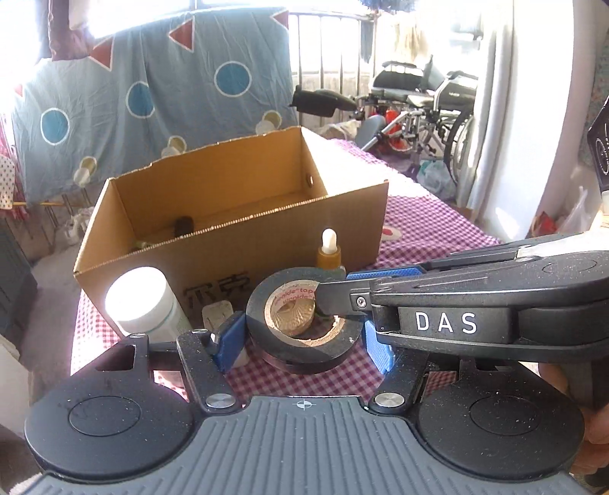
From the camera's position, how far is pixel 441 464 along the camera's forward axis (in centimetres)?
3.9

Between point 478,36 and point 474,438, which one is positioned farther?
point 478,36

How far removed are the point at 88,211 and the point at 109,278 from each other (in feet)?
4.887

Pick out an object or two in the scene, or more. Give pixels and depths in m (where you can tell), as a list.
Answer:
- blue patterned sheet (153, 95): 1.142 m
- white bottle (140, 305): 0.159 m
- open cardboard box (341, 227)
- white plug adapter (217, 312): 0.223 m
- black tape roll (305, 343): 0.131 m
- wheelchair (429, 103): 1.038 m

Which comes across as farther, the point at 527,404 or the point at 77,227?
the point at 77,227

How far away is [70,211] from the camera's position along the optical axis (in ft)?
4.120

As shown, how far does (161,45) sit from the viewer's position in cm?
100.5

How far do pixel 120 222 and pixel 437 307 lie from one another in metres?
0.379

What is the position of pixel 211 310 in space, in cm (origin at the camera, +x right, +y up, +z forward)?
(-7.9, -4.9, 22.6)

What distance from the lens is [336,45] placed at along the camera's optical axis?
4.598 feet

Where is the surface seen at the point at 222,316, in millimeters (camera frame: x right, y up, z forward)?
(-68, -53, 221)

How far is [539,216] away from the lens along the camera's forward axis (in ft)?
2.838

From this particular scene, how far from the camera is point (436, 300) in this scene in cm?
6.8

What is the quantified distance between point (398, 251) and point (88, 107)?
1.566 metres

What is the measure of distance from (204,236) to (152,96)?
1.404 metres

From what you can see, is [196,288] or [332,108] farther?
[332,108]

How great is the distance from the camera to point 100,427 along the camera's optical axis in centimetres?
4.1

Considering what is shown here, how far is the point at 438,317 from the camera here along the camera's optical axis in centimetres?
6.9
